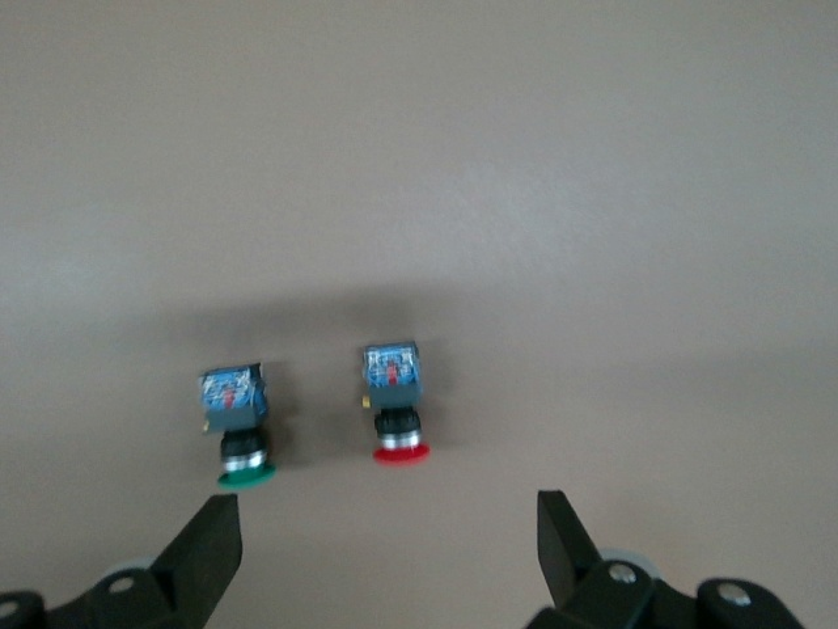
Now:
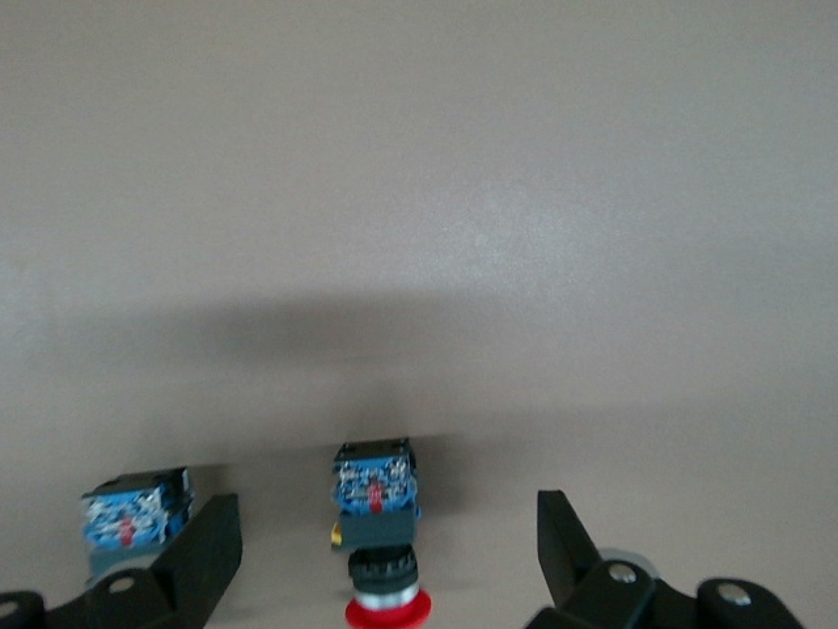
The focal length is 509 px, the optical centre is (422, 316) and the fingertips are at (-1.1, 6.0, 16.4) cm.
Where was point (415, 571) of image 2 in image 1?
[419, 427]
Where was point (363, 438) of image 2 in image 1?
[383, 341]
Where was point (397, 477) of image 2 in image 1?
[406, 361]
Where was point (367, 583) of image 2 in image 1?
[386, 433]
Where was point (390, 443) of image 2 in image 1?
[402, 343]
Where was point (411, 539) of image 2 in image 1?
[416, 402]
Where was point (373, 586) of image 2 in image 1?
[390, 434]
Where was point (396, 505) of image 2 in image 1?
[405, 380]
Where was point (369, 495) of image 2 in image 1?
[387, 373]
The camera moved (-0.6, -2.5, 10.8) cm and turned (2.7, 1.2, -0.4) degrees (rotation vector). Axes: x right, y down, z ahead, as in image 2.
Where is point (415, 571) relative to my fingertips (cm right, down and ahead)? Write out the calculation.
Same point in image 1: (419, 427)
Lens distortion: small
With the camera's turn undone = (419, 427) rotated by (-2.7, -1.2, 0.4) degrees = (407, 452)
Parallax in y = 452 - 571 = -119 px
Pixels from centre = 452 - 316 = 136 px
Depth = (focal length * move down - pixels from centre * move ahead) / parallax = (509 * (-2.5) - 136 * 10.8) / (-119) = (-1272.5 - 1468.8) / (-119) = -2741.3 / (-119) = 23.0 cm
Right of the camera = (x - centre x) * depth / focal length = (415 - 422) * 23.0 / 509 = -0.3 cm
Down from the camera = (y - centre y) * depth / focal length = (571 - 316) * 23.0 / 509 = 11.5 cm
From the fingertips = (right, down, depth) - fingertips = (-0.3, 11.5, 23.0) - (-1.1, 6.0, 16.4) = (0.8, 5.5, 6.6) cm
Is that point where the fingertips would close? no
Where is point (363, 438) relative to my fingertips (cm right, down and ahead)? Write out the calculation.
Same point in image 1: (383, 341)
Lens distortion: small
With the camera's turn undone = (383, 341) rotated by (-2.7, -1.2, 0.4) degrees = (372, 365)
Parallax in y = 365 - 438 = -73 px
Pixels from centre = 365 - 316 = 49 px
Depth = (focal length * move down - pixels from centre * move ahead) / parallax = (509 * (-2.5) - 49 * 10.8) / (-73) = (-1272.5 - 529.2) / (-73) = -1801.7 / (-73) = 24.7 cm
Right of the camera = (x - centre x) * depth / focal length = (363 - 422) * 24.7 / 509 = -2.9 cm
Down from the camera = (y - centre y) * depth / focal length = (438 - 316) * 24.7 / 509 = 5.9 cm
From the fingertips = (right, down, depth) - fingertips = (-2.9, 5.9, 24.7) - (-1.1, 6.0, 16.4) = (-1.8, -0.1, 8.3) cm
Is that point where the fingertips would close? no
